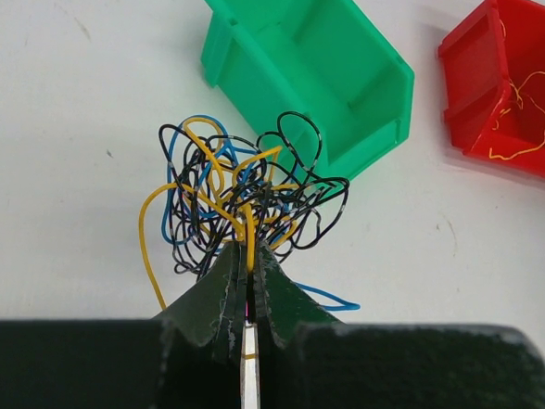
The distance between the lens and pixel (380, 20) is 46.8 centimetres.
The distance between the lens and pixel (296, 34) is 39.5 centimetres.
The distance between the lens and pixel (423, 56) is 47.1 centimetres.
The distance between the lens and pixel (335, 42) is 36.4 centimetres.
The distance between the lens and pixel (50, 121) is 30.1 centimetres.
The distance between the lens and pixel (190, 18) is 37.9 centimetres.
